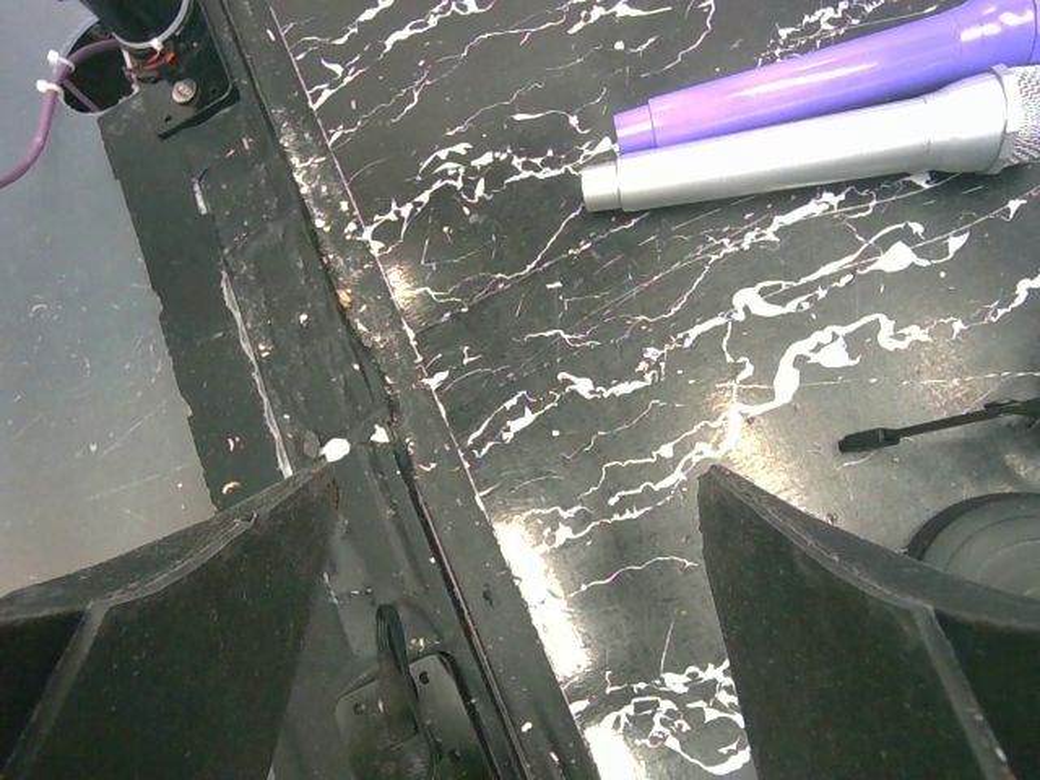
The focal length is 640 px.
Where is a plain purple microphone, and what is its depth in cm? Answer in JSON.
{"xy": [915, 57], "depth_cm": 31.7}
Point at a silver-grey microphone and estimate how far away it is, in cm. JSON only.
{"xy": [977, 125], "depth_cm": 29.7}
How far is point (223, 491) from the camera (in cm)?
38.8
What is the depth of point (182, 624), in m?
0.08
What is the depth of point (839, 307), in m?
0.33
